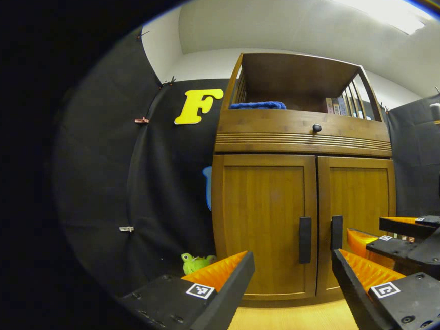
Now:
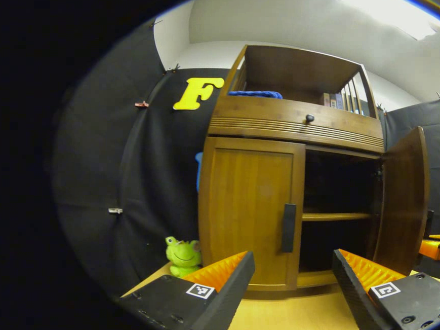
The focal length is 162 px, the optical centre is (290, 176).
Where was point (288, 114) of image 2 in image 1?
[294, 125]
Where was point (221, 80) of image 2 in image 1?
[220, 91]
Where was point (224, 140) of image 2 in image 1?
[232, 157]
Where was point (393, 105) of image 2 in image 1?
[394, 103]
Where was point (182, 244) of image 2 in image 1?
[198, 260]
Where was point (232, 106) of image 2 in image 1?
[236, 121]
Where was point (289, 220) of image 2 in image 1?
[305, 233]
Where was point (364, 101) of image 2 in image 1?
[366, 102]
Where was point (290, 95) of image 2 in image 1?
[292, 101]
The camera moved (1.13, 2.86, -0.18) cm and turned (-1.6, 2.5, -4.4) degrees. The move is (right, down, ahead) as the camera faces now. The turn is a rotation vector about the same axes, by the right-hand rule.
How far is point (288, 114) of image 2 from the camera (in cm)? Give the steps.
Match in image 1: (294, 125)
Lens distortion: too large to triangulate
Depth ≈ 44.2 cm
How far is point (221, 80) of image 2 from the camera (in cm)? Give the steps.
Match in image 1: (220, 91)
Lens distortion: too large to triangulate
Depth ≈ 84.9 cm
